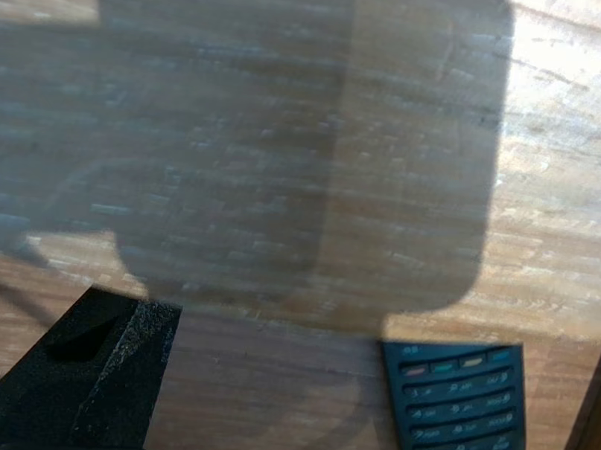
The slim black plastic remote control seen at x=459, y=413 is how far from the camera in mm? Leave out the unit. 165
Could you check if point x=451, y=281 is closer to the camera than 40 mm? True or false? false
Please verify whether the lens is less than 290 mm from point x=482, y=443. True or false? true
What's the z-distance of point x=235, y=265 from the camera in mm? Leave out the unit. 65
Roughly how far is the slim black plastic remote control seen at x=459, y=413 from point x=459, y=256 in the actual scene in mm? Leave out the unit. 125
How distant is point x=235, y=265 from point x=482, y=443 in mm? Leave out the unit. 147
